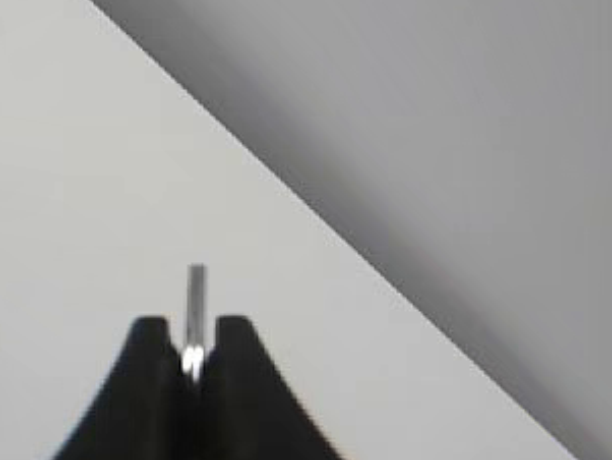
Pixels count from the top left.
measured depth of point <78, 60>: 44.7 centimetres.
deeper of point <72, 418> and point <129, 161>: Point <129, 161>.
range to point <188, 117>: 44.3 centimetres.
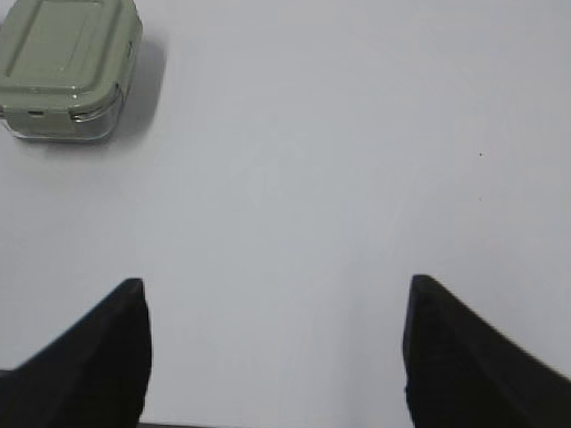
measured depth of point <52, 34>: 42.6 centimetres.
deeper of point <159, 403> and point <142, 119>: Point <142, 119>.
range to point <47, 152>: 43.1 centimetres.
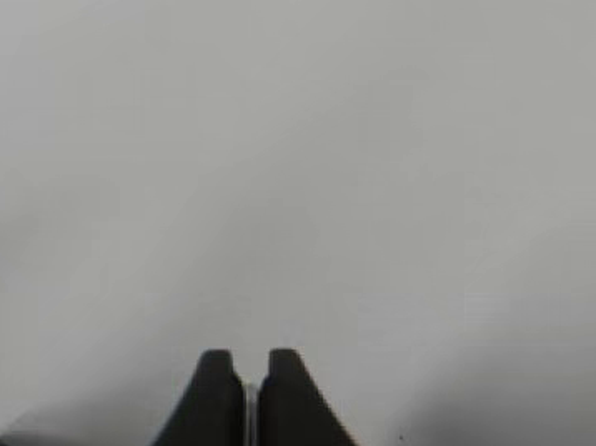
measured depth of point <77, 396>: 22.8 centimetres.
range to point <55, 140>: 25.2 centimetres.
